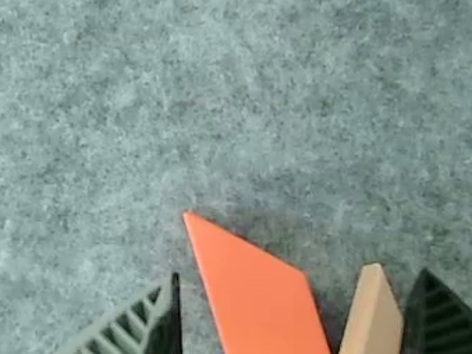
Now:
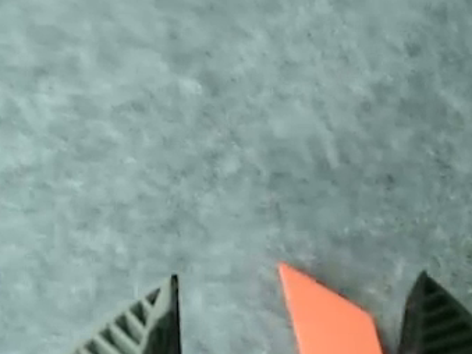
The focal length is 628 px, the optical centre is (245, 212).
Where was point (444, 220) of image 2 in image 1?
[392, 152]
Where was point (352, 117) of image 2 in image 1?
[276, 31]
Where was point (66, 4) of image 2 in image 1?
out of view
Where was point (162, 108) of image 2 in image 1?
[34, 26]
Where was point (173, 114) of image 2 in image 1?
[48, 34]
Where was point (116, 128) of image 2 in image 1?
out of view
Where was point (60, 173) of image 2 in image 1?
out of view
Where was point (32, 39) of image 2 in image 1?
out of view
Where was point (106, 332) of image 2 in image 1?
on the gripper
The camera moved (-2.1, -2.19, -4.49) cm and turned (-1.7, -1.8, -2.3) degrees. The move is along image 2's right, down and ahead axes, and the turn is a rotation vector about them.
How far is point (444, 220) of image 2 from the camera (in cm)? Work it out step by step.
In image 1: (392, 152)
Lens distortion: small
With the camera's turn undone = (392, 152) rotated by (1.7, 1.8, 2.3) degrees = (416, 139)
Disparity in y = 139 - 220 = -81 px
Pixels from centre = 139 - 212 = -73 px
Depth = (focal length · move down - pixels from centre · move ahead) / disparity = (628 · (-2.19) - (-73) · (-4.49)) / (-81) = (-1375.32 - 327.77) / (-81) = -1703.09 / (-81) = 21.0 cm
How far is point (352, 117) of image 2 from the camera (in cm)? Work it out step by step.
In image 1: (276, 31)
Lens distortion: small
With the camera's turn undone = (276, 31) rotated by (1.7, 1.8, 2.3) degrees = (304, 12)
Disparity in y = 12 - 117 = -105 px
Pixels from centre = 12 - 212 = -200 px
Depth = (focal length · move down - pixels from centre · move ahead) / disparity = (628 · (-2.19) - (-200) · (-4.49)) / (-105) = (-1375.32 - 898) / (-105) = -2273.32 / (-105) = 21.7 cm
